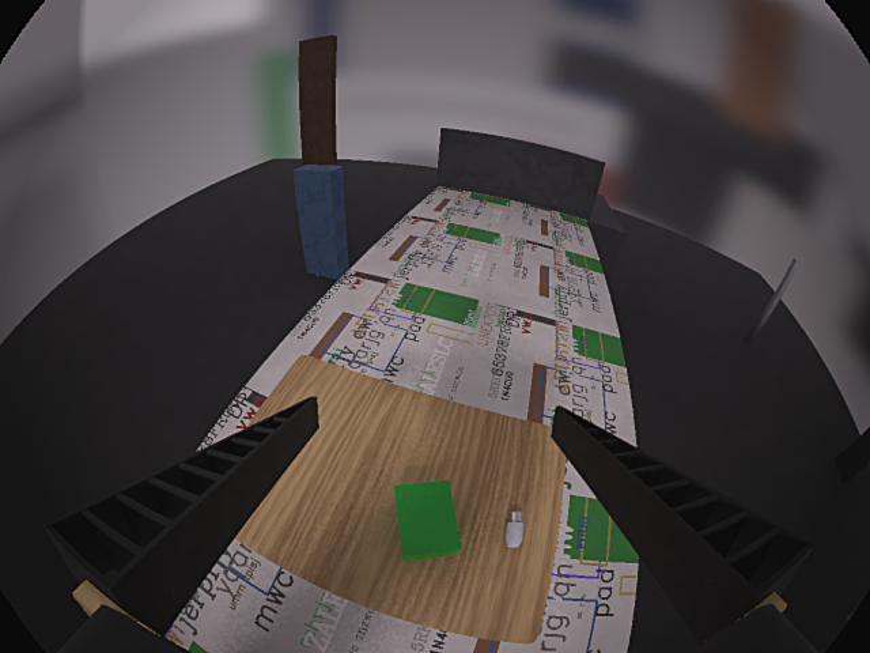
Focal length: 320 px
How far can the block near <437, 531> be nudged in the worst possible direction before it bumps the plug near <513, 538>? 52 millimetres
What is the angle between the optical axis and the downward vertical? 48 degrees
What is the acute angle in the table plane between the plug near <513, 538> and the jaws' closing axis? 80 degrees
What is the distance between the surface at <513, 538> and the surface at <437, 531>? 84 millimetres
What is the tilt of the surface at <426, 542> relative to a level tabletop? 0 degrees
